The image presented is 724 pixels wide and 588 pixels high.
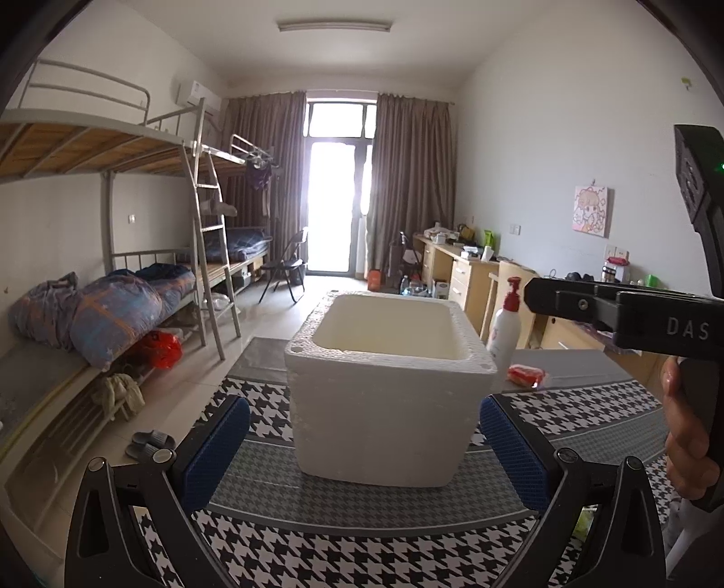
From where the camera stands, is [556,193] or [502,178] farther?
[502,178]

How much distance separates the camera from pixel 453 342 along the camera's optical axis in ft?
0.996

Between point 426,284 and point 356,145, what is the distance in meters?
2.233

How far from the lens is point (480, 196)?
2.724 metres

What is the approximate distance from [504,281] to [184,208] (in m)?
3.421

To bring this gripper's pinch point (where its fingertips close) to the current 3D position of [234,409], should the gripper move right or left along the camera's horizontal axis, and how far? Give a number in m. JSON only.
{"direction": "left", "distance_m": 0.048}

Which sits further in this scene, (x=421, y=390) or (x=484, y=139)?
(x=484, y=139)

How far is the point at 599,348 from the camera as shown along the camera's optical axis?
26.16 inches

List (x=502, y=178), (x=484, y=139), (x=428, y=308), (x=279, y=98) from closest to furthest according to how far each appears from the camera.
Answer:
(x=428, y=308) → (x=502, y=178) → (x=484, y=139) → (x=279, y=98)

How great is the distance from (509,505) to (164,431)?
1490 millimetres

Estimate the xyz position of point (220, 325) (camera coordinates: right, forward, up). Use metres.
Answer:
(-1.278, 2.249, -0.092)

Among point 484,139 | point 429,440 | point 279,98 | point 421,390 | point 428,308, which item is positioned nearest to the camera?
point 421,390

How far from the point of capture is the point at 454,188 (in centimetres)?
348.1

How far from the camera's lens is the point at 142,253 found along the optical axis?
163.1cm

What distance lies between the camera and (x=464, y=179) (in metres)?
3.155

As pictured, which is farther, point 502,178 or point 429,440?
point 502,178

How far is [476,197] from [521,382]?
9.820 feet

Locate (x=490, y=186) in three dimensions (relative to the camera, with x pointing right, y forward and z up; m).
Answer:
(1.321, 2.490, 1.353)

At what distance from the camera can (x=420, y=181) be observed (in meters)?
3.467

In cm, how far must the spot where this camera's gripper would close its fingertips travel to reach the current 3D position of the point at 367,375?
7.9

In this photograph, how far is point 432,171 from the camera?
3.421 metres

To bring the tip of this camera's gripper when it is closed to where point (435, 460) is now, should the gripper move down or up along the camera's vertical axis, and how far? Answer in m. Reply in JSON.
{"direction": "down", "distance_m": 0.107}

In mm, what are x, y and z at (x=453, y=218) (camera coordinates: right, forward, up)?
(1250, 3628, 1357)

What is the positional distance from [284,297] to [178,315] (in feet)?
4.218

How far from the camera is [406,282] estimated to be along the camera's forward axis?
3.051m

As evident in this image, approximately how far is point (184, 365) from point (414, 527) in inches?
75.11

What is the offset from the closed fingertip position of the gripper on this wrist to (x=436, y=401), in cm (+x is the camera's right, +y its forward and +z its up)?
(5.9, 8.2, -3.5)
